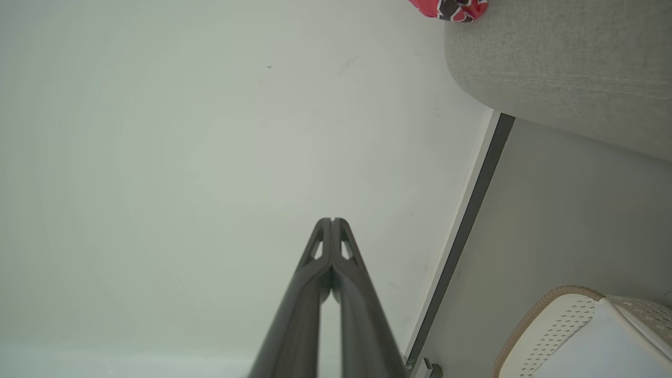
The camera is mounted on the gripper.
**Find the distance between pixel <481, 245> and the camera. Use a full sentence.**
The distance from the camera to pixel <481, 245> comes out to 74.1 centimetres.

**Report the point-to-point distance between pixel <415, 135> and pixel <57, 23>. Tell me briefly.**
Between pixel <415, 135> and pixel <57, 23>, the distance is 79.5 centimetres.

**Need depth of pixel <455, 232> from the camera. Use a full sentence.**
From where the picture was taken, pixel <455, 232> is about 77.9 centimetres away.

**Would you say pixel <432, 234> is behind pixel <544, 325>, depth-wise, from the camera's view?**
Yes

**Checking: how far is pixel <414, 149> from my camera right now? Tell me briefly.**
In camera coordinates, pixel <414, 149> has a depth of 65.6 centimetres.

